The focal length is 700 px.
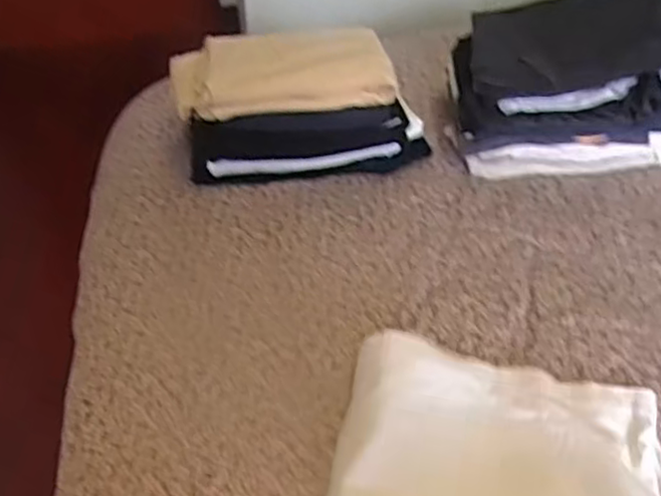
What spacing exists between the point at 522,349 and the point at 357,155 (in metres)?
0.345

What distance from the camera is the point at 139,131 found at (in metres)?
1.018

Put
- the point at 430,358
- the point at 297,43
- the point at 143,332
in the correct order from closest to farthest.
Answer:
the point at 430,358, the point at 143,332, the point at 297,43

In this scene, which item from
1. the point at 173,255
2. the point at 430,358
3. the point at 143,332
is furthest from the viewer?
the point at 173,255

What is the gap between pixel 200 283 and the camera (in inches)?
30.23

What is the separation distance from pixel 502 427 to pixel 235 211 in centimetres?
41.9

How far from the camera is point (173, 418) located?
2.138 feet

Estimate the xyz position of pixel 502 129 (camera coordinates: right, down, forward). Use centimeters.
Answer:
(21.4, -14.7, 88.7)

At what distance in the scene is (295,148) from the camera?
896mm

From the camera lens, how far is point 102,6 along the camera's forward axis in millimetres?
2214

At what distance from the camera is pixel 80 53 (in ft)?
7.330

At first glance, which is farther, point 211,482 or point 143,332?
point 143,332

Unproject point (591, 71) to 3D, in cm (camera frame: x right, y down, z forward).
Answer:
(29.9, -20.3, 81.9)

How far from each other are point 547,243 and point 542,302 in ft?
0.321

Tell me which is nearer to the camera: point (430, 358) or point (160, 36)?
point (430, 358)

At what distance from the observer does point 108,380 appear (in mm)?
688

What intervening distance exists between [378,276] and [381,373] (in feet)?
0.548

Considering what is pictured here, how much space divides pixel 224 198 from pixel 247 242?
0.313 ft

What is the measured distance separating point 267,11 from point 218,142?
93.1 cm

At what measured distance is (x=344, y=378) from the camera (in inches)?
26.73

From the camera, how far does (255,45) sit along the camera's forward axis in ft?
3.016

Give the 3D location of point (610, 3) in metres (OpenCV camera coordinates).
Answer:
(0.323, -0.282, 0.826)

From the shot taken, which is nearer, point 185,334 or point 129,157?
point 185,334
